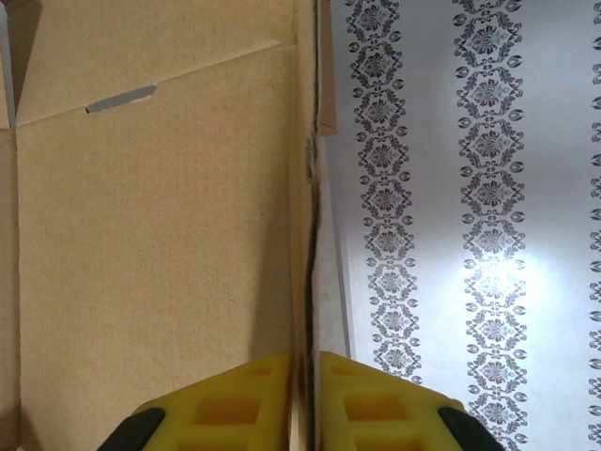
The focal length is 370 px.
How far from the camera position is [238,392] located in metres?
0.071

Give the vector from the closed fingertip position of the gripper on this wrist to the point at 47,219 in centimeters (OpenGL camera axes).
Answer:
(-11.3, 4.0, -6.9)

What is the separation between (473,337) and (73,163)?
504mm

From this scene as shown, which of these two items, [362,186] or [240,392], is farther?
[362,186]

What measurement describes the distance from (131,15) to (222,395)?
128 mm

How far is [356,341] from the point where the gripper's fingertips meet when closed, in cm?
50.8

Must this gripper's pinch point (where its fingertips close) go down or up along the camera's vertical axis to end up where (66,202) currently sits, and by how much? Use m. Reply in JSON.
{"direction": "up", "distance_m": 0.047}

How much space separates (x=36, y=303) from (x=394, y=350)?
0.484 metres

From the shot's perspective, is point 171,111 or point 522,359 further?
point 522,359

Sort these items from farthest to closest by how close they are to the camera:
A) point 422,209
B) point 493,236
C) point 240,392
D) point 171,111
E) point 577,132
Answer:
point 422,209 > point 493,236 > point 577,132 > point 171,111 > point 240,392

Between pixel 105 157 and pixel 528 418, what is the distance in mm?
573

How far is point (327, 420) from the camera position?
0.063m

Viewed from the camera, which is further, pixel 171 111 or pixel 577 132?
pixel 577 132

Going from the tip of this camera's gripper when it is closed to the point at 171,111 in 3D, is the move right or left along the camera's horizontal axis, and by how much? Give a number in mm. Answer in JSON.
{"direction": "left", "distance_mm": 45}

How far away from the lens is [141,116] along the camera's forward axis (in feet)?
0.431

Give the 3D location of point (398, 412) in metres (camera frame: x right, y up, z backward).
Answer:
(0.018, -0.035, -0.069)

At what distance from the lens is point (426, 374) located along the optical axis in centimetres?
53.3

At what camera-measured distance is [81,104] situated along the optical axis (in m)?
0.145

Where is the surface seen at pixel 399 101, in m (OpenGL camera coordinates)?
(0.130, 0.167, -0.483)

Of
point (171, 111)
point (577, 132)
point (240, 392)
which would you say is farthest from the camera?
point (577, 132)

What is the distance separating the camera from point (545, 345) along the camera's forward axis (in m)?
0.454

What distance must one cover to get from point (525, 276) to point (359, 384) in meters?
0.464

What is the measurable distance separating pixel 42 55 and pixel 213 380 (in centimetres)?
15.9

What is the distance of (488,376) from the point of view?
493 mm

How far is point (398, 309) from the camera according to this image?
21.06 inches

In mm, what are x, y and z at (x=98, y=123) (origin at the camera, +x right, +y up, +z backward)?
(-78, 41, -142)

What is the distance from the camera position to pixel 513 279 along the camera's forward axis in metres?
0.458
